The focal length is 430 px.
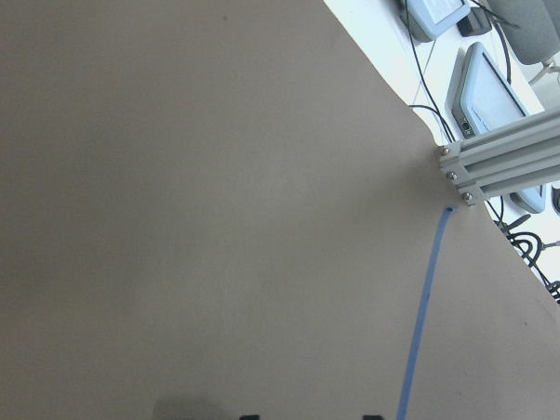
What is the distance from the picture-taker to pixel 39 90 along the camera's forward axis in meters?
0.22

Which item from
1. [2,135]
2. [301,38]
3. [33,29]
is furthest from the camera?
[301,38]

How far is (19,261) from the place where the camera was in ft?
0.63

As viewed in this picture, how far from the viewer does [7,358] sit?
0.595 ft

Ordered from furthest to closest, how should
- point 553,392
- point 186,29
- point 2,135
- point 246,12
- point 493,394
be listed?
1. point 553,392
2. point 493,394
3. point 246,12
4. point 186,29
5. point 2,135

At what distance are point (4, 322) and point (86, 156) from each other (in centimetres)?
8.7

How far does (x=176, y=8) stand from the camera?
0.28m

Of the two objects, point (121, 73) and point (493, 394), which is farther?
point (493, 394)

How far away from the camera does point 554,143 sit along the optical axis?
1.239 ft

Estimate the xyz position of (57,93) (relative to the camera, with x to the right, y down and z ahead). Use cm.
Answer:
(-11.4, -6.0, 22.1)

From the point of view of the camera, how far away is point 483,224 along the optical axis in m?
0.49

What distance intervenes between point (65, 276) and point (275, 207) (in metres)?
0.14

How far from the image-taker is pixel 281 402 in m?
0.26

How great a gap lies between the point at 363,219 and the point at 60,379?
9.53 inches

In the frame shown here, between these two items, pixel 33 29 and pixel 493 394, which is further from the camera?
pixel 493 394

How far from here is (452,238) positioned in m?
0.44

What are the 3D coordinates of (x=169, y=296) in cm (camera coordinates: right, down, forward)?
(-5.9, 4.7, 23.4)

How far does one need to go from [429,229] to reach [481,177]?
0.08m

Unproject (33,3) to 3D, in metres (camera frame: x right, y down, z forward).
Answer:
(-0.128, -0.108, 0.224)

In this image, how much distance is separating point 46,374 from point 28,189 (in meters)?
0.08

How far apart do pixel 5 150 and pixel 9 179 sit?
0.57 inches

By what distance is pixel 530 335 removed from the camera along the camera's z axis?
0.50m

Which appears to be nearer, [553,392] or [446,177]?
[446,177]
